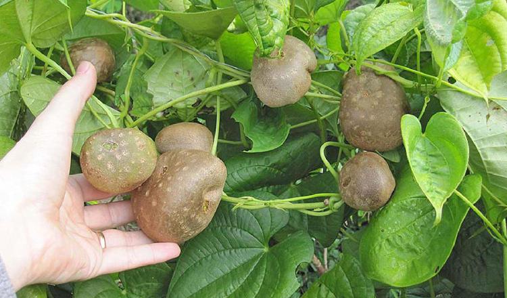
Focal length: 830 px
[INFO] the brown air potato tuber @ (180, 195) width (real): 92 mm.
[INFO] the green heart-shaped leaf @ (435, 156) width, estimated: 50 mm.
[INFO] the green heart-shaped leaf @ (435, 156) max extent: 84 mm.
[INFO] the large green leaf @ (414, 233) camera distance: 721 mm.
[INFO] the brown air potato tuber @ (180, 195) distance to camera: 732 mm.
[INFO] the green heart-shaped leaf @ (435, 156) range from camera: 692 mm.
